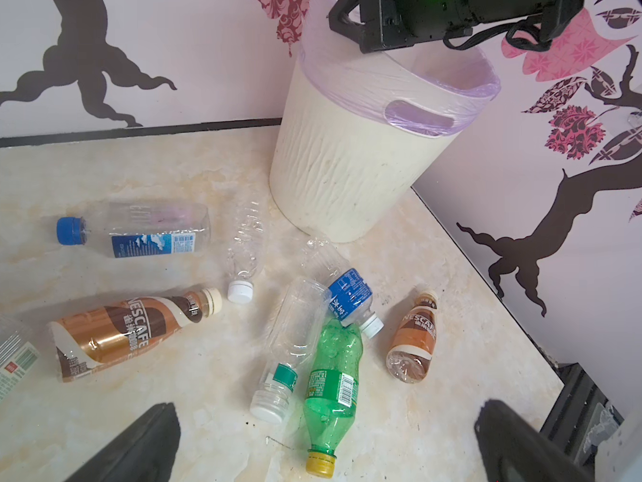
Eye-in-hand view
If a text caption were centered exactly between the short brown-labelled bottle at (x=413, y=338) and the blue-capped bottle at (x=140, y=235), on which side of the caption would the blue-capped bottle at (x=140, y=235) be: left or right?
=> Left.
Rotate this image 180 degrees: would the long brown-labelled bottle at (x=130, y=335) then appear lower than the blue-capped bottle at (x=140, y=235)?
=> No.
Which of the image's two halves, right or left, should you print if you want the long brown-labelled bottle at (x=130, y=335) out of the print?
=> Right.
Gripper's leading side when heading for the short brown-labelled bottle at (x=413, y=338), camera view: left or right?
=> Right.
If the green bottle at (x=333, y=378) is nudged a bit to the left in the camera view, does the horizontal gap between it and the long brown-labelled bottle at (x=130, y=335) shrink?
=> Yes.
